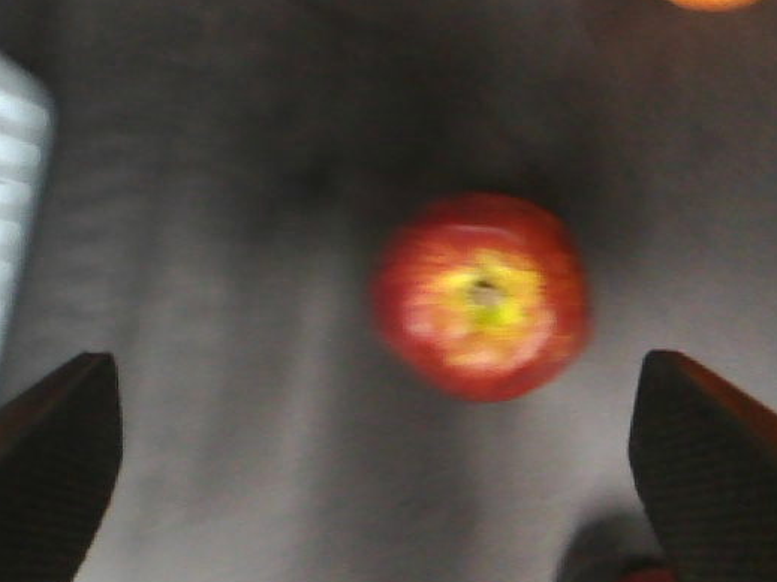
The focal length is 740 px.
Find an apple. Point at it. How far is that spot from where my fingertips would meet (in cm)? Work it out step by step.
Where the fingertips would meet: pixel (380, 408), depth ~ 12.0 cm
Apple: pixel (479, 301), depth ~ 22.0 cm
Forward = object depth - fingertip depth = 22.0 - 12.0 = 10.0 cm
Right of the fingertips ~ 3.0 cm
Down from the fingertips ~ -0.7 cm
Total distance = sqrt(forward**2 + right**2 + down**2) = sqrt(10.0**2 + 3.0**2 + (-0.7)**2) = 10.5 cm
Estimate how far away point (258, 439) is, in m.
0.300
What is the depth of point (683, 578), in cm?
10.6
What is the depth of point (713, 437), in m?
0.097
